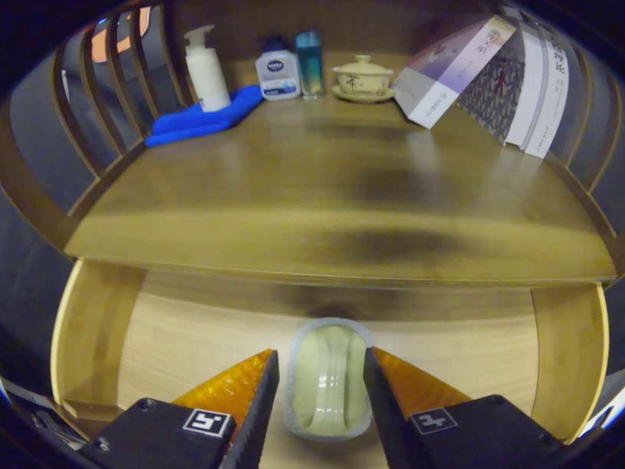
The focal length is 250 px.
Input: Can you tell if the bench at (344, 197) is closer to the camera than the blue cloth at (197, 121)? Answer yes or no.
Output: yes
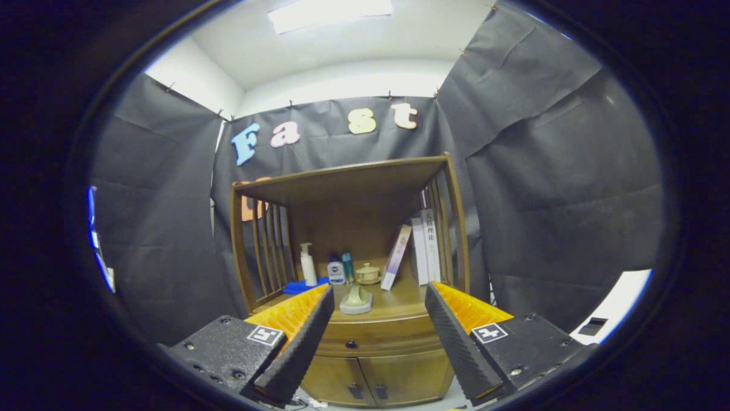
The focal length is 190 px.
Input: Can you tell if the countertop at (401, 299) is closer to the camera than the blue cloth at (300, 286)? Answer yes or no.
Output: yes
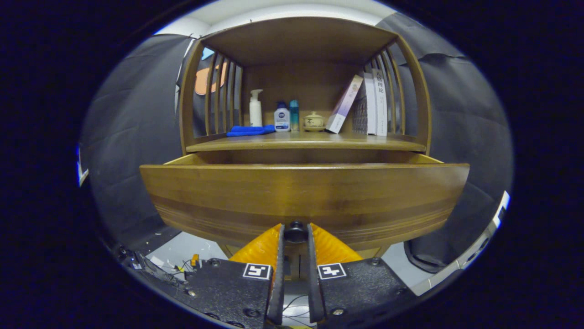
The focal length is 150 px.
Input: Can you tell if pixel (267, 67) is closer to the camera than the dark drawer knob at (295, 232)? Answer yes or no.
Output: no
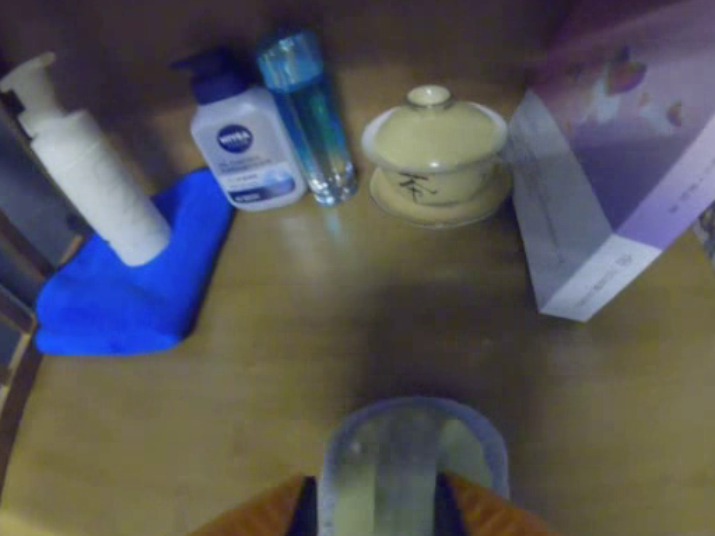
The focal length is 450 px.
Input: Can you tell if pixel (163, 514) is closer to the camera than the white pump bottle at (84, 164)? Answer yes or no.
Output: yes
